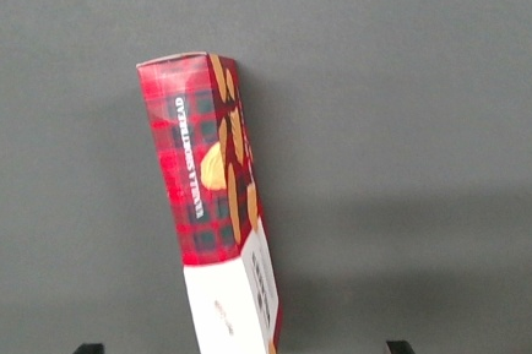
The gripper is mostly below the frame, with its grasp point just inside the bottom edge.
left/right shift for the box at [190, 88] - 33 millimetres to the left.
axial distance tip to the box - 106 millimetres.
